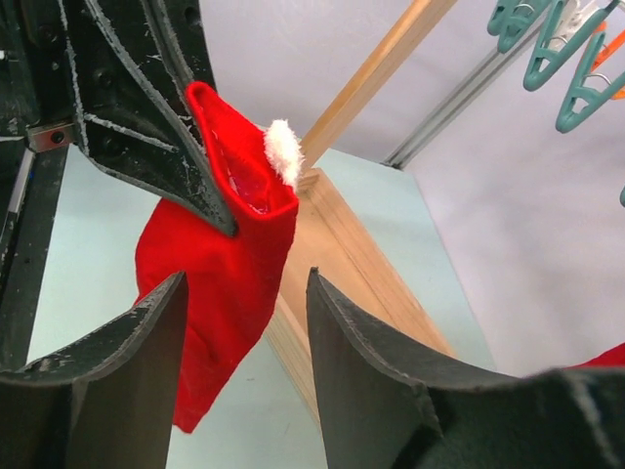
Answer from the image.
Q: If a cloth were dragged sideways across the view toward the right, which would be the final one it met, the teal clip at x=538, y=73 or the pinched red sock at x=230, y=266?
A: The teal clip.
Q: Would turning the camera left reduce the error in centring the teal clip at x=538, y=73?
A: No.
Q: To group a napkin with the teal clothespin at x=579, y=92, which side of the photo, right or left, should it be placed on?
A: Right.
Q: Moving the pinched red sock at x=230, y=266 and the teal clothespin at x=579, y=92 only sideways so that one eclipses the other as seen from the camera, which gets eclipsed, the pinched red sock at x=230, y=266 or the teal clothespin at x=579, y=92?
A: The teal clothespin.
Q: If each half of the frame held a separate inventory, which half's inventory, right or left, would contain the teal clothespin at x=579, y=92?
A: Right.
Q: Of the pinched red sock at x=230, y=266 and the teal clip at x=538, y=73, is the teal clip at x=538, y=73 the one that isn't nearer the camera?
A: Yes.
